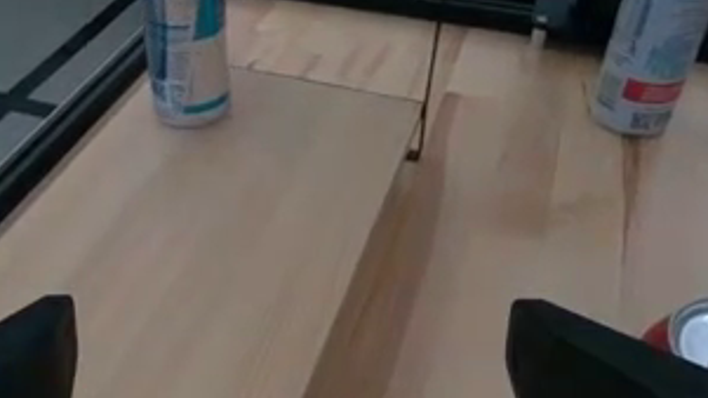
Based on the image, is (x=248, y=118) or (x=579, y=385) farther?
(x=248, y=118)

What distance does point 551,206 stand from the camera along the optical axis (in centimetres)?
53.7

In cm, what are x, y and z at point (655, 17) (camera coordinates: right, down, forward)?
(19.8, -12.1, 54.3)

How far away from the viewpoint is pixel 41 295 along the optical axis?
0.38 m

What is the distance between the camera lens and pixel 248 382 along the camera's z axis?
352mm

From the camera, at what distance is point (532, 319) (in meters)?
0.11

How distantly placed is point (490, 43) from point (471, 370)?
1.212ft

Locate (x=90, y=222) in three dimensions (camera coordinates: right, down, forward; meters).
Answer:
(-0.153, 0.014, 0.426)

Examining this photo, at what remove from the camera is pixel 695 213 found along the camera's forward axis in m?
0.54

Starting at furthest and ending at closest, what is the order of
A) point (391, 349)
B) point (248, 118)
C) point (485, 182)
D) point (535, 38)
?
1. point (535, 38)
2. point (485, 182)
3. point (248, 118)
4. point (391, 349)

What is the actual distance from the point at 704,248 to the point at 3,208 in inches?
17.94

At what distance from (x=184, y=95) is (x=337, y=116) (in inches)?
4.16

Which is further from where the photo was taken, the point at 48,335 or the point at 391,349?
the point at 391,349

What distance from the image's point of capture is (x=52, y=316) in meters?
0.09

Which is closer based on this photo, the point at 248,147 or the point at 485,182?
the point at 248,147

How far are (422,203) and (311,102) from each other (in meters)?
0.10

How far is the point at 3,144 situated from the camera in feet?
6.61

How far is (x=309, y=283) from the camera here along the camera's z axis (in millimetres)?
403

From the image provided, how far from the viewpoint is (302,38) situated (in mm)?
699

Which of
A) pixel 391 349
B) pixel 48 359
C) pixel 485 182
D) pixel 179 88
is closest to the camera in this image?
pixel 48 359

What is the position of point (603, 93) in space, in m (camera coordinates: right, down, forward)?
(0.183, -0.079, 0.601)

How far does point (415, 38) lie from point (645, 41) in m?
0.21

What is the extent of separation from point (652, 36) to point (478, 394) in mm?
287
